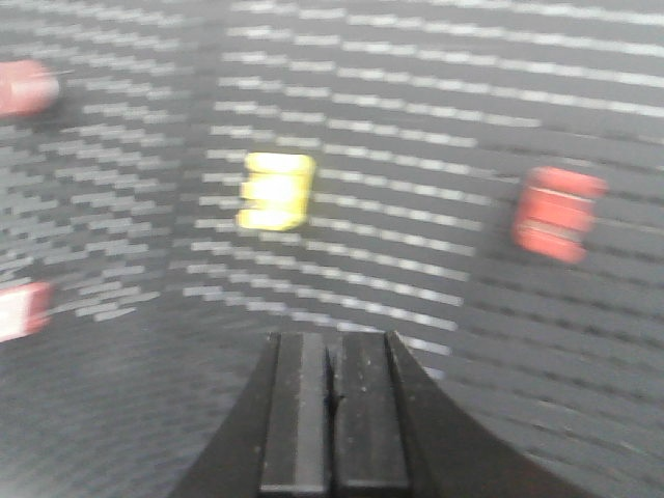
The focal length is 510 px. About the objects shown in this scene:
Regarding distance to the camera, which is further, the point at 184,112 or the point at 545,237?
the point at 184,112

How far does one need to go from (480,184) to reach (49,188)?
0.30 meters

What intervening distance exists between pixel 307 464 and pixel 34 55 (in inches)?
15.50

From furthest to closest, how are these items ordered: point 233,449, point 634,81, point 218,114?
point 218,114 → point 634,81 → point 233,449

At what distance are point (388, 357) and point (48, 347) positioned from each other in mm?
361

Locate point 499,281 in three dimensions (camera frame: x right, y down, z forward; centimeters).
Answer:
(10.2, 3.0, 31.7)

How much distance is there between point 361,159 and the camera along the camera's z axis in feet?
1.07

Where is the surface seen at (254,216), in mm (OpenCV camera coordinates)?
(-53, -11, 343)

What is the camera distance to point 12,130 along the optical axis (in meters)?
0.37

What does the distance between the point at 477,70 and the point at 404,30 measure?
5.1cm

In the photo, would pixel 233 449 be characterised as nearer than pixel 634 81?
Yes

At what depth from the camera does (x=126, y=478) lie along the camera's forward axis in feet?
1.24

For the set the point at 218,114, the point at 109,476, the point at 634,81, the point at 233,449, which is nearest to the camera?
the point at 233,449

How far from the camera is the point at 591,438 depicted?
314mm

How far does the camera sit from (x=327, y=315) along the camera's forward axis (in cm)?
33.8

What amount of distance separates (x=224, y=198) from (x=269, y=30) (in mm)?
113

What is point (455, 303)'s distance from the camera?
0.32 metres

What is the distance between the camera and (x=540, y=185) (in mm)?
309

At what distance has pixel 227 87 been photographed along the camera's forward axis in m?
0.34

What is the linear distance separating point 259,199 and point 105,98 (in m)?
0.13

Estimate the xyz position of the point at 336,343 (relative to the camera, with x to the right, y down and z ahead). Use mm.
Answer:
(2, 71, 327)

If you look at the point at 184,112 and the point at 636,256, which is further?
the point at 184,112

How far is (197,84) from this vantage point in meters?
0.34
